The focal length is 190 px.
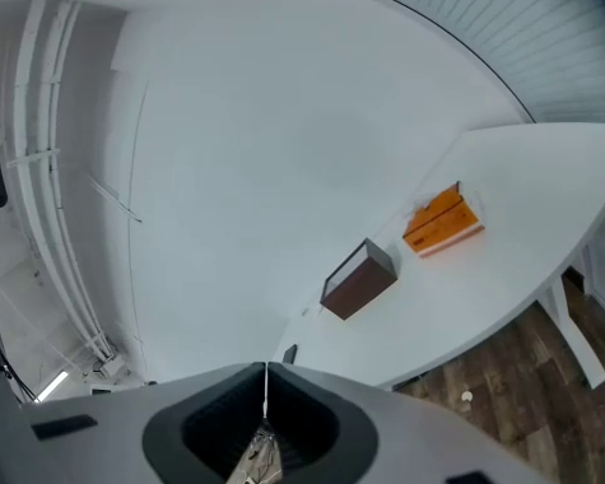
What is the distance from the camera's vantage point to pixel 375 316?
0.48 metres

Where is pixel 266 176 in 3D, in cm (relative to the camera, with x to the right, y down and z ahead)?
(-15.3, -29.9, 84.9)

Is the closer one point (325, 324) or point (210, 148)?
point (325, 324)

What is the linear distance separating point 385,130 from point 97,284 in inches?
139.41

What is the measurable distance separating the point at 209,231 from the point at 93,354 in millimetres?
4659

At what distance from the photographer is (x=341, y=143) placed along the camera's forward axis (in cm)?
72.5

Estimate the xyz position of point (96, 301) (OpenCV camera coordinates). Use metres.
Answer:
(-3.484, 0.908, 2.022)

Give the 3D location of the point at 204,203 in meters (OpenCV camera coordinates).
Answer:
(-0.532, -0.229, 0.975)

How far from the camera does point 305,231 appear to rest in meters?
0.91

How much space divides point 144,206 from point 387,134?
1472mm

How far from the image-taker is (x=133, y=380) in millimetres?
3581

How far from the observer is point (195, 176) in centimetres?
92.6

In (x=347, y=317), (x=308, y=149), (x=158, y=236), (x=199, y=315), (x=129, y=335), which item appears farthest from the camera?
(x=129, y=335)

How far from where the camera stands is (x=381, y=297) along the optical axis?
0.51 metres

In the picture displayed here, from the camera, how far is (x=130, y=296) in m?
1.58

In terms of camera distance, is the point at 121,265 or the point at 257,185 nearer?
the point at 257,185

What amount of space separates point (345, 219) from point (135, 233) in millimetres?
1552

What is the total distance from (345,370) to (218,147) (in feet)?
3.36

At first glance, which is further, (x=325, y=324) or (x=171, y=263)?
(x=171, y=263)

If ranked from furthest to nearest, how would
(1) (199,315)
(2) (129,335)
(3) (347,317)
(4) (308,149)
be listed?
1. (2) (129,335)
2. (1) (199,315)
3. (4) (308,149)
4. (3) (347,317)

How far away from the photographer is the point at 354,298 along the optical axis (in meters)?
0.55

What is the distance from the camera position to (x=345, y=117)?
0.68m

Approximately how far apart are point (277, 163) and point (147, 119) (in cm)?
89.4
